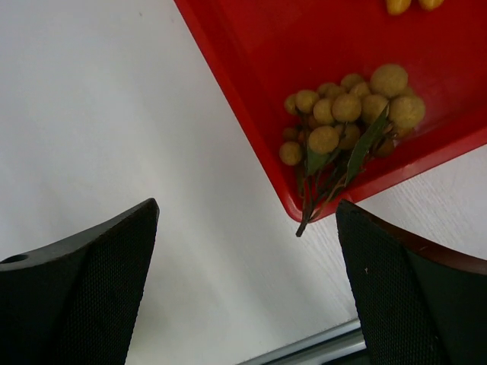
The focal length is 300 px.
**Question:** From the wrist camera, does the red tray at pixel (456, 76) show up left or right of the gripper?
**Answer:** Right.

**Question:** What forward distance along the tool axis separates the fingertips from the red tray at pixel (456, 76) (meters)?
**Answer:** 0.185 meters.

